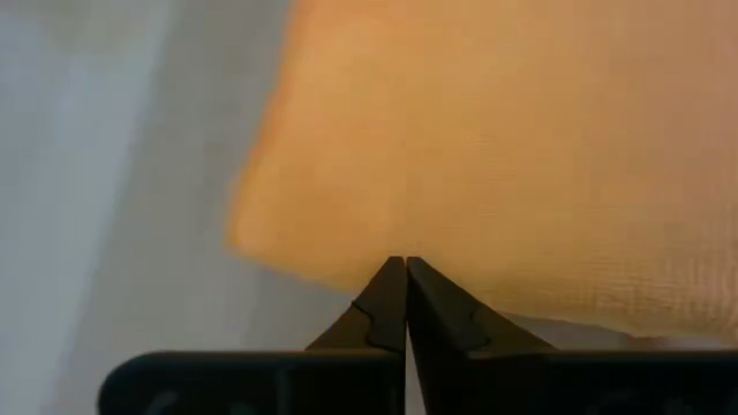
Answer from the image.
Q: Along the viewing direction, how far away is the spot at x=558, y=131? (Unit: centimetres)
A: 11.1 cm.
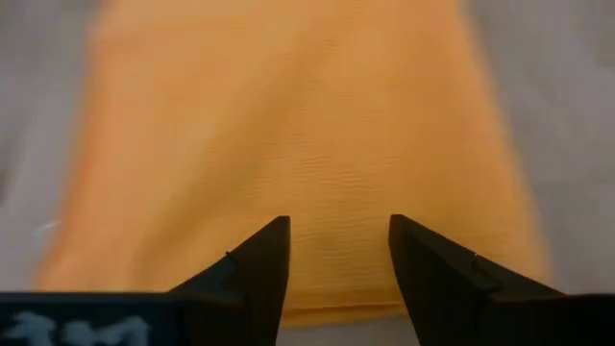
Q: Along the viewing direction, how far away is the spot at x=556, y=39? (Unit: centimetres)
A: 13.6 cm.
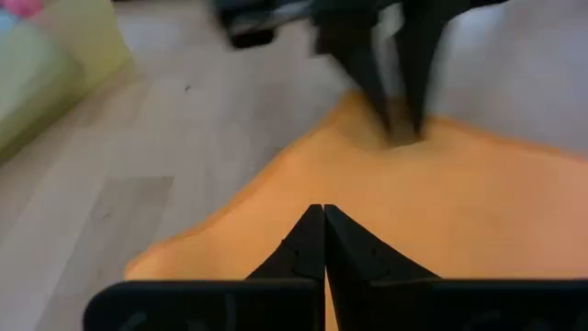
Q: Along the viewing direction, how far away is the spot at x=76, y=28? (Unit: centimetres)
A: 24.1 cm.
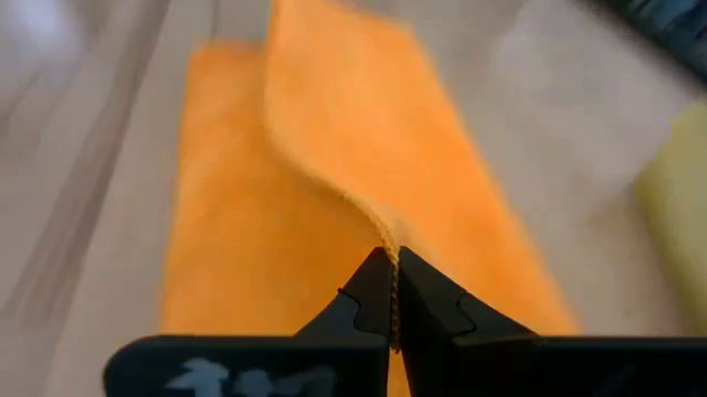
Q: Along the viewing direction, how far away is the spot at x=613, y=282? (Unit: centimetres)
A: 21.0 cm.
